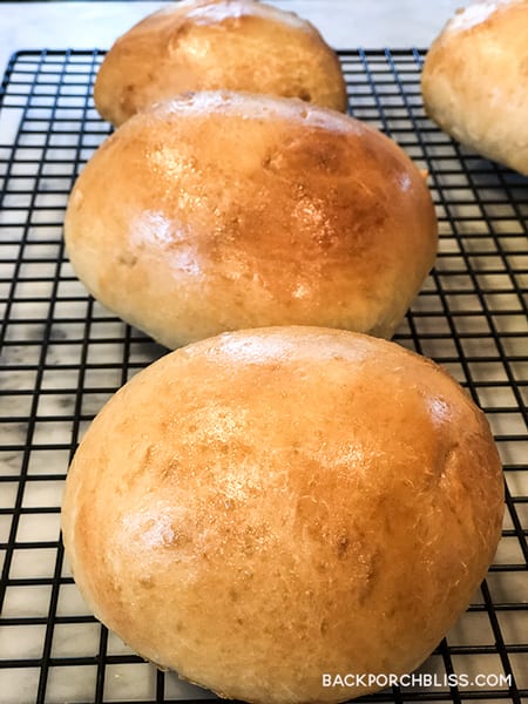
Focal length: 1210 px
Along whichever side is longest, how long is the round bread bun at pixel (251,218), in cm? No need to be exact. 12
Please report the distance between the lens and the round bread bun at pixel (251,218). (in cm) No need to be exact. 39
